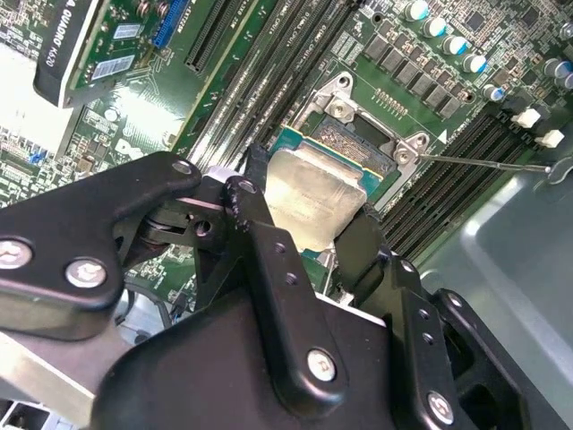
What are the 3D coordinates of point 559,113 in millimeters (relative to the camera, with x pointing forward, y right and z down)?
(194, 152, -55)

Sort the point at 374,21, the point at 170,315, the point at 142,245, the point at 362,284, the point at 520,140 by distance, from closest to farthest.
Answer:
the point at 142,245 < the point at 362,284 < the point at 374,21 < the point at 520,140 < the point at 170,315

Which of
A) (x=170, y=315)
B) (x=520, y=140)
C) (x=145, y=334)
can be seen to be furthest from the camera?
(x=145, y=334)

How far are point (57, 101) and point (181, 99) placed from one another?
72 mm

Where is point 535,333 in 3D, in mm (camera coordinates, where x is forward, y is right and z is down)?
(160, 114, 55)

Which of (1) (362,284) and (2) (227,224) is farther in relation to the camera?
(1) (362,284)

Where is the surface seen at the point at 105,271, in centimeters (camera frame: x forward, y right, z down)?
(6.2, -3.1, 1.0)

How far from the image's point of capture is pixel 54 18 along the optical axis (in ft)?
0.35

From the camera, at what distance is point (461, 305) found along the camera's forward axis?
0.11 m

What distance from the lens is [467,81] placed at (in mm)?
185

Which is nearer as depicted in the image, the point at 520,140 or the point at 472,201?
the point at 520,140

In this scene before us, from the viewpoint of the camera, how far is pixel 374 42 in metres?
0.17

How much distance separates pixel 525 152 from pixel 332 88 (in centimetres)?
11.9

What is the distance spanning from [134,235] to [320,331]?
0.06m

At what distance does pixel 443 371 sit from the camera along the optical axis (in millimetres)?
77

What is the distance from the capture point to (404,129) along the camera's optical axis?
197 millimetres

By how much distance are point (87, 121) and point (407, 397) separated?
19.9cm

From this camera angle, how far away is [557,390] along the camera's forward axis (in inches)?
5.61

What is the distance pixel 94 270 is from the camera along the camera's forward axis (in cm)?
6.1

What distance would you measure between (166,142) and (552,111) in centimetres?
21.4

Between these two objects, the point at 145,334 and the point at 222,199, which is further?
the point at 145,334

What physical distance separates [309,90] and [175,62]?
6.9 centimetres

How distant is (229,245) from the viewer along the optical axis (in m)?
0.10
